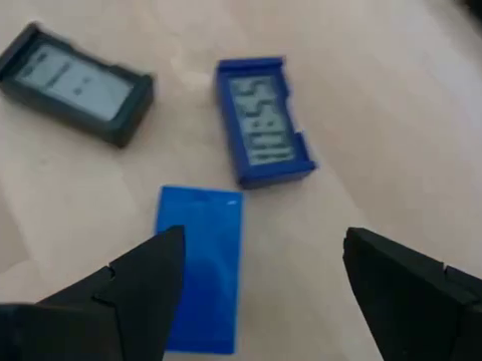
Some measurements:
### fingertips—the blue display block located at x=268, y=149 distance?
~4.8cm

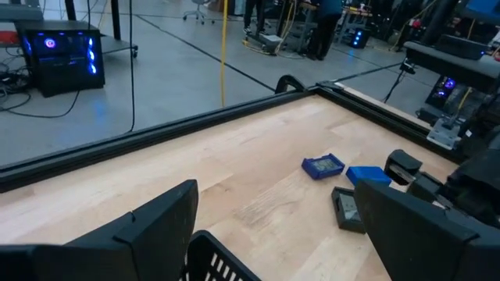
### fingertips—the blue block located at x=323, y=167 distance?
~30.0cm

